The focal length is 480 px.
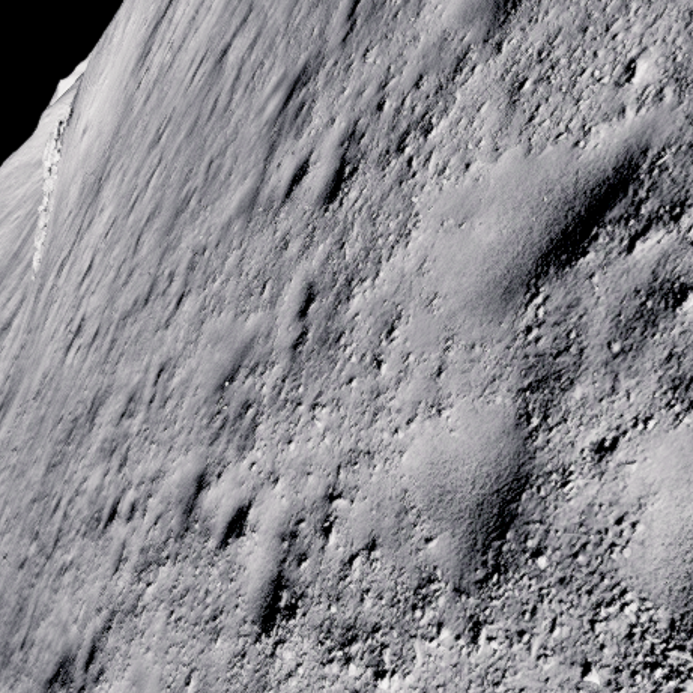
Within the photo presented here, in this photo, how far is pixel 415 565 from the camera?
111 inches

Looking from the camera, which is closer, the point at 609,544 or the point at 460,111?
the point at 609,544

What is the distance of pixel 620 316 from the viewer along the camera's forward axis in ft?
7.85

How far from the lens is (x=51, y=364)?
690 inches

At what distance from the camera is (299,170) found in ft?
20.4

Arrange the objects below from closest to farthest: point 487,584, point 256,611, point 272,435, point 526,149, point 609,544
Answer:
point 609,544 → point 487,584 → point 526,149 → point 256,611 → point 272,435

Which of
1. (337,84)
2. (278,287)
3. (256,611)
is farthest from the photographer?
(337,84)

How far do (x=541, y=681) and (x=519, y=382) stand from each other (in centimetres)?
151

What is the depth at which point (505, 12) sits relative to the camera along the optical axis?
402 cm

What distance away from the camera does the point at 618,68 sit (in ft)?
9.71

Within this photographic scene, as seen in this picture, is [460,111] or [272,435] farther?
[272,435]

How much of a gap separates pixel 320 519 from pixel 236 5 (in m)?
12.9

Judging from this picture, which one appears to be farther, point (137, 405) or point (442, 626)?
point (137, 405)

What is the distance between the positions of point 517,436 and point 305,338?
2.62 meters

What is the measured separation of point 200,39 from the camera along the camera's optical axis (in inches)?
577

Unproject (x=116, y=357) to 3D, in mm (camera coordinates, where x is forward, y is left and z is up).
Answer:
(10674, 4899, -289)

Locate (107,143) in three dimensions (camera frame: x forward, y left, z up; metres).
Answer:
(23.77, 10.81, 9.07)

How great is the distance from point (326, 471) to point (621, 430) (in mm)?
2281

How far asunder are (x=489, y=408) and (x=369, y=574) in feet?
4.56

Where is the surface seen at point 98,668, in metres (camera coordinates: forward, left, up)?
(6.15, 3.26, -4.25)

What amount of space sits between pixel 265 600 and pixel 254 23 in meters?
10.8

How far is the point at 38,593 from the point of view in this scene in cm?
968

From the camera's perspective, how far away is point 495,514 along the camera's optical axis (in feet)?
8.30
